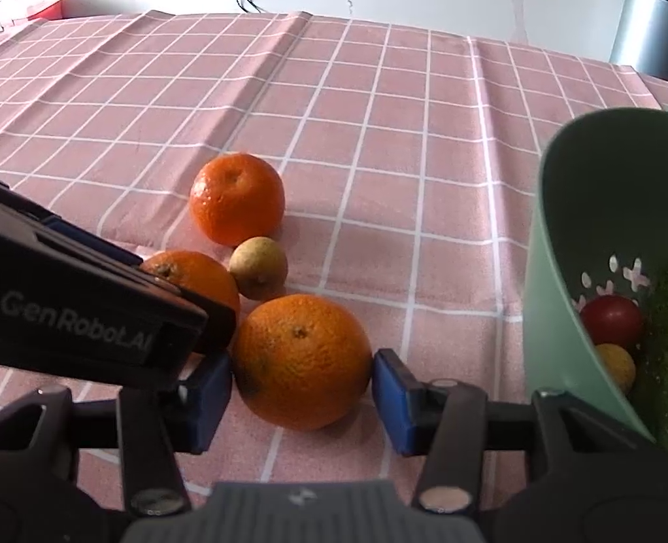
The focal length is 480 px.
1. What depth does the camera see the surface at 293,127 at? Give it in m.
0.294 m.
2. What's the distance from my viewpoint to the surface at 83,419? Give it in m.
0.082 m.
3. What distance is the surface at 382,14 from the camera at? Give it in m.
1.436 m.
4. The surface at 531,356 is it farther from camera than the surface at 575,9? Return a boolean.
False
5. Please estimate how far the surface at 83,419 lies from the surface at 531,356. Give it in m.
0.119 m.
